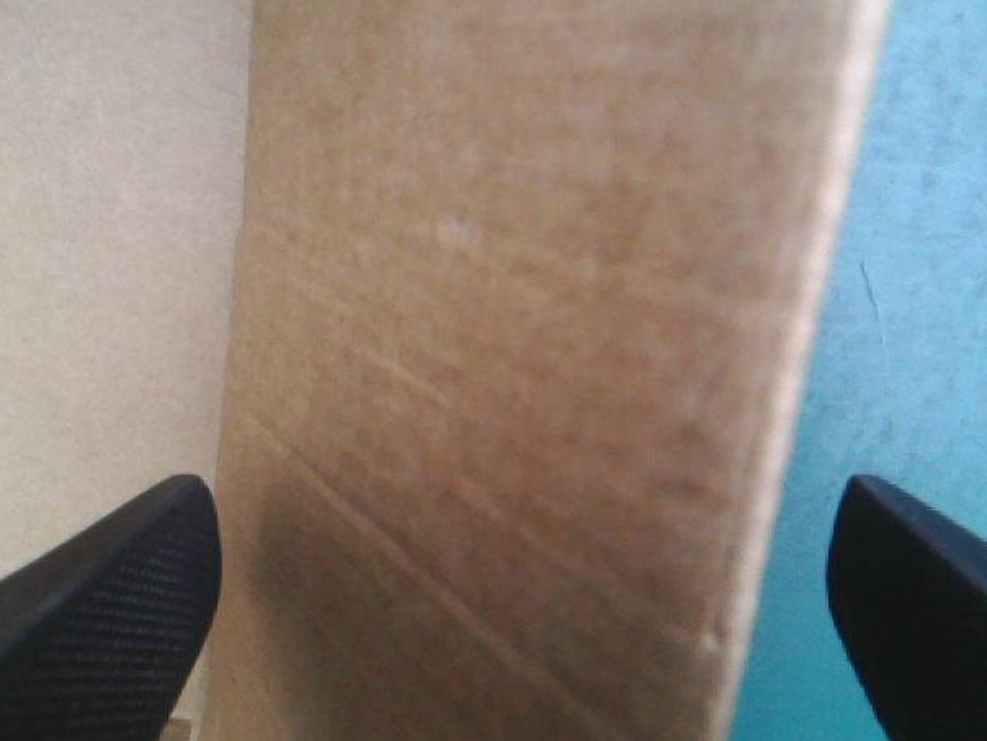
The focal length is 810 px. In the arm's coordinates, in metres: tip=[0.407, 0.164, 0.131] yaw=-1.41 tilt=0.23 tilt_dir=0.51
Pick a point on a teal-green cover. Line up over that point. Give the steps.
Teal-green cover: at (956, 260)
Going straight down, the gripper lands at: (537, 442)
Offset right in the picture ≈ 0.079 m
Offset up in the picture ≈ 0.039 m
Picture right, in the arm's axes = (cos(yaw), sin(yaw)) = (cos(-1.41), sin(-1.41)) = (0.160, -0.987)
Picture up, in the arm's axes = (-sin(yaw), cos(yaw)) = (0.987, 0.160)
Move = offset right × picture right + offset up × picture up = 0.079 × (0.160, -0.987) + 0.039 × (0.987, 0.160) = (0.051, -0.072) m
New position = tip + move = (0.407, 0.164) + (0.051, -0.072) = (0.458, 0.092) m
Length of the move = √(0.051² + (-0.072)²) = 0.088 m
Lined up to begin with (within 0.02 m)? 0.088 ≥ 0.02, so no
